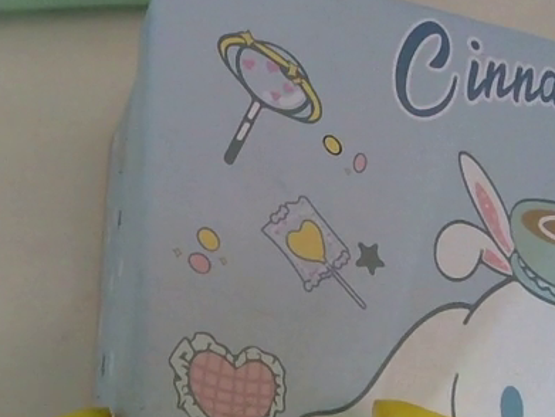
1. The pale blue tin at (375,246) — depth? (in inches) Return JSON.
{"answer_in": 4.1}
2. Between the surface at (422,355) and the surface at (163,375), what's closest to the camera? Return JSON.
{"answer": "surface at (163,375)"}
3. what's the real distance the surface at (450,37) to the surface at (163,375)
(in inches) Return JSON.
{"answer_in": 3.6}
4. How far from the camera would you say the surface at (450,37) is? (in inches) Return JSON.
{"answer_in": 4.9}
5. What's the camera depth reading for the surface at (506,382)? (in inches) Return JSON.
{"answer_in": 4.2}
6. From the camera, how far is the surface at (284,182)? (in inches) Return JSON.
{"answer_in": 3.9}
